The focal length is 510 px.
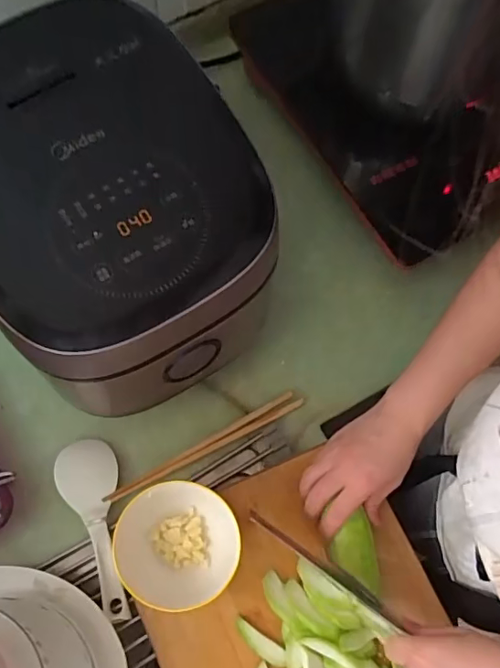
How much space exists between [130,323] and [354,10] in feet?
1.558

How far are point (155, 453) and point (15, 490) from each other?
16.0 cm

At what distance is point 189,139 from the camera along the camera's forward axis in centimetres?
44.7

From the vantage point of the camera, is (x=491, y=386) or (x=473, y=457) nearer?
(x=473, y=457)

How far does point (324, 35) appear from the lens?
0.697m

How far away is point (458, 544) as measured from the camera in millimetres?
445

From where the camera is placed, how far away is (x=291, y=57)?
72.1 centimetres

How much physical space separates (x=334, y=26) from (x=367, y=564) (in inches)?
23.62

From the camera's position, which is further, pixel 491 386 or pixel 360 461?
pixel 491 386

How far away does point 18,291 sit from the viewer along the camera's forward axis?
385mm

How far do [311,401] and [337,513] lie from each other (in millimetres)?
156

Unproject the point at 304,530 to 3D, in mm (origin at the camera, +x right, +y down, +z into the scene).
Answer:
(56, 205, 496)

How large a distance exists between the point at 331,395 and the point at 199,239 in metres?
0.257

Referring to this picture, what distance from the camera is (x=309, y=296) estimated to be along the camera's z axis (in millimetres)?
665

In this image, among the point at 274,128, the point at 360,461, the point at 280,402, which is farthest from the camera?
the point at 274,128

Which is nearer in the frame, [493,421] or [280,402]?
[493,421]

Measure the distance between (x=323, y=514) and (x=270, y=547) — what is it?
0.244 feet

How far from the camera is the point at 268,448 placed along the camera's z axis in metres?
0.554

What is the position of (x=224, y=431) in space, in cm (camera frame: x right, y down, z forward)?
(-2.9, 11.4, 55.2)

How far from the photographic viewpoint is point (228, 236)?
42.3cm

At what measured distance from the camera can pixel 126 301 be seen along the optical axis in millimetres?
394

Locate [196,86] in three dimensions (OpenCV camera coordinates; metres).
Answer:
(-0.046, -0.188, 0.468)

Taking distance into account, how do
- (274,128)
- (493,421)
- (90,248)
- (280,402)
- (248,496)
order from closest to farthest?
1. (493,421)
2. (90,248)
3. (248,496)
4. (280,402)
5. (274,128)
